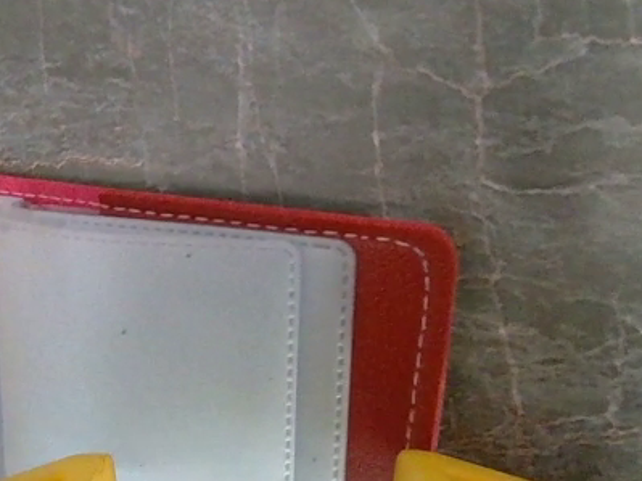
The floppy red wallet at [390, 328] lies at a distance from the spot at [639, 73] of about 0.049 meters.
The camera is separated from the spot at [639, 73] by 0.086 meters.
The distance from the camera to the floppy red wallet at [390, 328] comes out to 0.100 meters.
